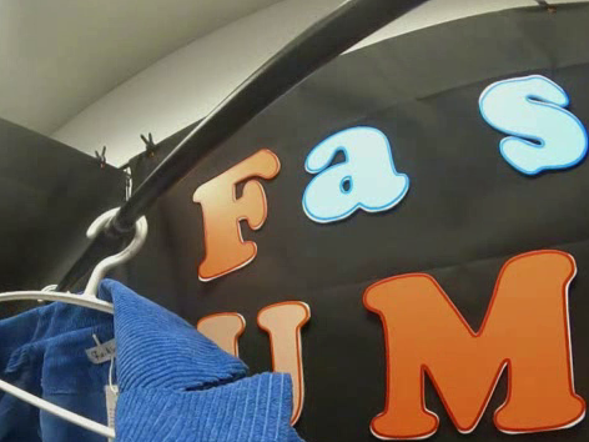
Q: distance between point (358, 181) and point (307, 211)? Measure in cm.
That's roughly 13.0 cm.
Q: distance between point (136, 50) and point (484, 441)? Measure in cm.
That's roughly 266.3 cm.
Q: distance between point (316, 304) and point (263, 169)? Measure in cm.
That's roughly 39.1 cm.
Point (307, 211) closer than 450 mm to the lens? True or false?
False
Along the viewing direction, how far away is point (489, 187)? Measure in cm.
Roughly 62.9 cm.
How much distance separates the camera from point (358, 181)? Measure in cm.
Approximately 78.9 cm.
